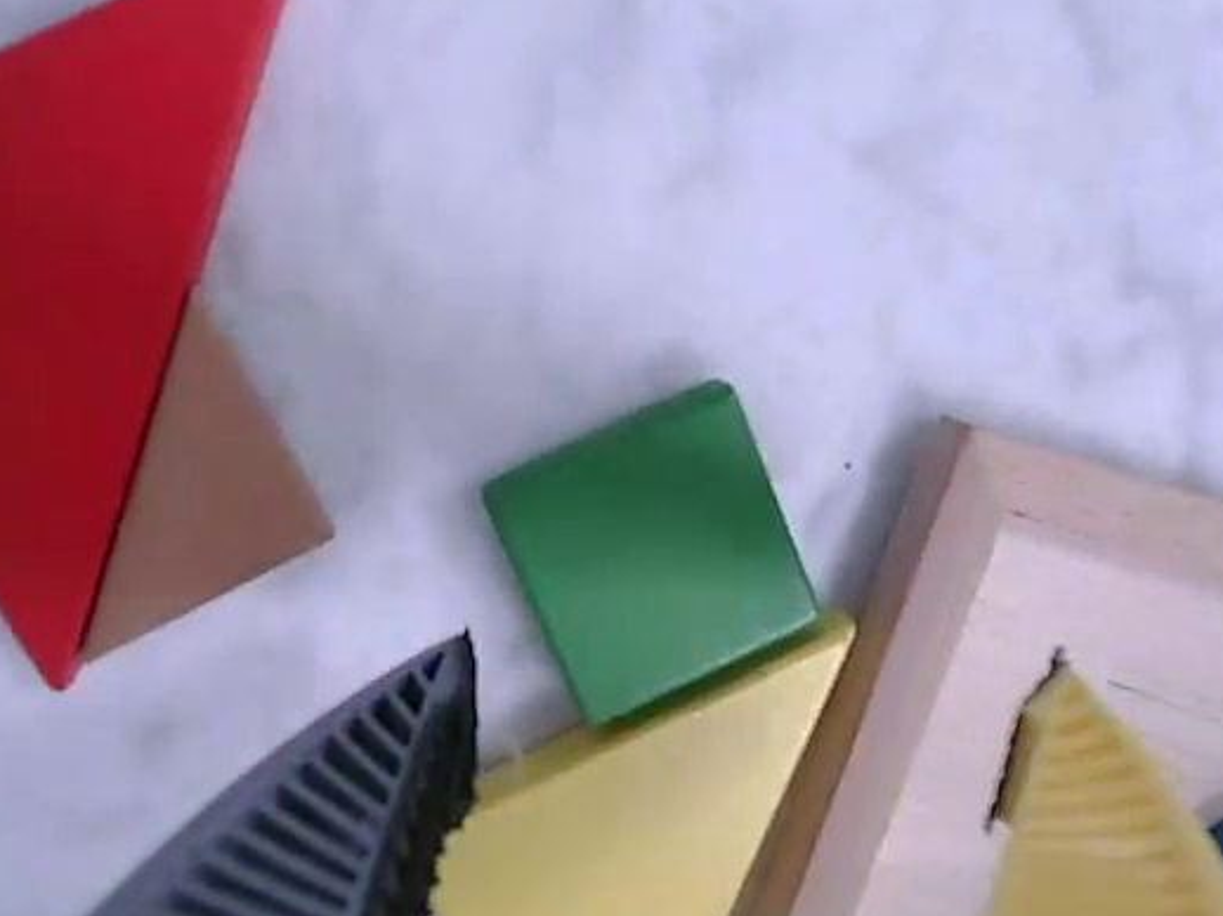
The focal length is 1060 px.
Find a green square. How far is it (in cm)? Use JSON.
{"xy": [652, 548], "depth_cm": 13.7}
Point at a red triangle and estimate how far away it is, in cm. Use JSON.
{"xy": [24, 270], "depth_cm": 11.9}
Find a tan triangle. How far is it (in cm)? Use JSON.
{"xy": [213, 494], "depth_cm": 12.8}
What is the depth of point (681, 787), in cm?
14.5
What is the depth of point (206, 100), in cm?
11.9
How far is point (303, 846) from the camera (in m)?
0.091
